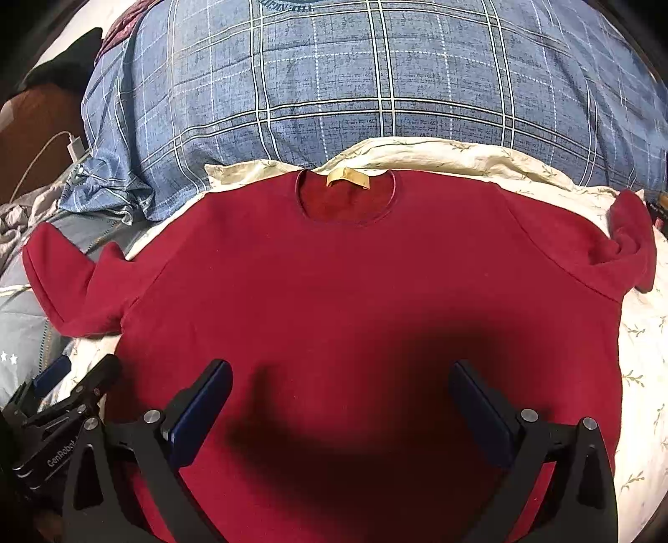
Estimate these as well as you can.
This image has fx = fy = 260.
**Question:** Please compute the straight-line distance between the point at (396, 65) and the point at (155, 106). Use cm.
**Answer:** roughly 36.6 centimeters

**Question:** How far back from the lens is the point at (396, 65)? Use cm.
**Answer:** roughly 21.3 centimeters

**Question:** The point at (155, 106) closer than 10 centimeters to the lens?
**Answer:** nope

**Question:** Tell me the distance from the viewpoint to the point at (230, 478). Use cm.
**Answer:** roughly 8.3 centimeters

